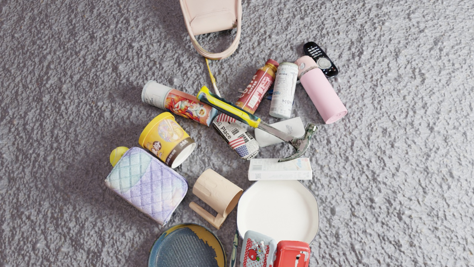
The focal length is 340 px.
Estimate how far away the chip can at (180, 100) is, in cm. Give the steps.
Opposite edges: (142, 89), (215, 116)
Actual size parallel to the image plane ≈ 22.4 cm
Apparent size = √((215 - 142)² + (116 - 89)²) = 78 px
Distance = focal length × actual size / apparent size = 340 × 22.4 / 78 = 97.6 cm
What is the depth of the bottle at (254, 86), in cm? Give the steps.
Opposite edges: (274, 60), (243, 109)
Actual size parallel to the image plane ≈ 16.3 cm
Apparent size = √((274 - 243)² + (109 - 60)²) = 58 px
Distance = focal length × actual size / apparent size = 340 × 16.3 / 58 = 95.6 cm
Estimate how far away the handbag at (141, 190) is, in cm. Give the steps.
Opposite edges: (116, 163), (178, 205)
Actual size parallel to the image plane ≈ 19.5 cm
Apparent size = √((178 - 116)² + (205 - 163)²) = 75 px
Distance = focal length × actual size / apparent size = 340 × 19.5 / 75 = 88.4 cm
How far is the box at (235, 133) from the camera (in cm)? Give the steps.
Opposite edges: (217, 115), (254, 156)
Actual size parallel to the image plane ≈ 15.3 cm
Apparent size = √((254 - 217)² + (156 - 115)²) = 55 px
Distance = focal length × actual size / apparent size = 340 × 15.3 / 55 = 94.6 cm
